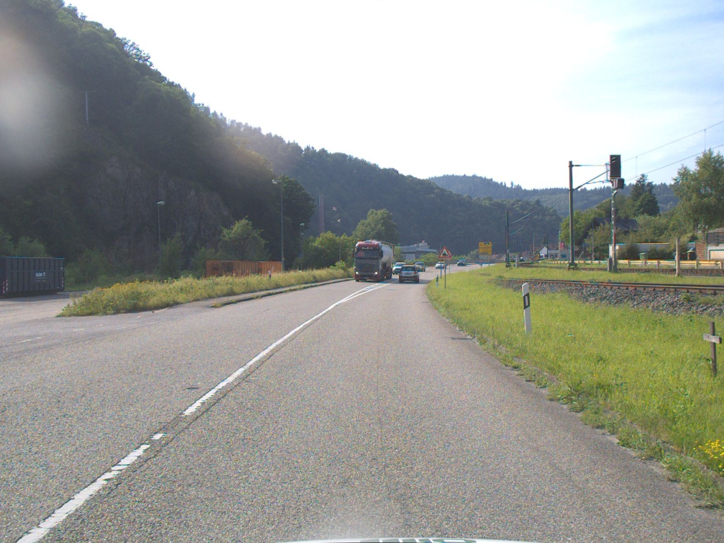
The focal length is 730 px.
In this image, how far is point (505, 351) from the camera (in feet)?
42.2

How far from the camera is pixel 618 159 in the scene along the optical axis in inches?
1641

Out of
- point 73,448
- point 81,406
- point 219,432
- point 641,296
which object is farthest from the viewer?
point 641,296

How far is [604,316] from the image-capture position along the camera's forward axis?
17.6m

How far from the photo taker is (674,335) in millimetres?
13269

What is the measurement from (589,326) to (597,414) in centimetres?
844

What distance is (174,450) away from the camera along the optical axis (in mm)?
6219

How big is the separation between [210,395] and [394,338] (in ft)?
26.0

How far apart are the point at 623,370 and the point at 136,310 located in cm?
2018

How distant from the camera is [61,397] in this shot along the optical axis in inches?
341

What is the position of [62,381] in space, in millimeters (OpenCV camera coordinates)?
(-4015, 1401, 9892)

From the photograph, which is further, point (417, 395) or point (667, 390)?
point (417, 395)

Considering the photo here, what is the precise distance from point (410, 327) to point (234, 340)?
18.0 ft

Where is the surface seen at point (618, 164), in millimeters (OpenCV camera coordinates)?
(14824, -5900, 41774)

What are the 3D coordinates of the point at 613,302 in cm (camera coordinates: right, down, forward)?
(723, 83, 2083)

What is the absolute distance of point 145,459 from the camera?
5.82m

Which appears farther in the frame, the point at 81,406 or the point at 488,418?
the point at 81,406

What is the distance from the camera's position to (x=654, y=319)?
1533 centimetres

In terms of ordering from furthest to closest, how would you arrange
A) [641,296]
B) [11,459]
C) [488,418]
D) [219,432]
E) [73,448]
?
[641,296]
[488,418]
[219,432]
[73,448]
[11,459]

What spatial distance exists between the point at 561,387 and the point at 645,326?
22.7 feet

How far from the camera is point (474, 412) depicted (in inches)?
314

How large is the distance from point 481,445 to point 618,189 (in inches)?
1484

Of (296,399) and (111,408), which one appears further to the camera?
(296,399)
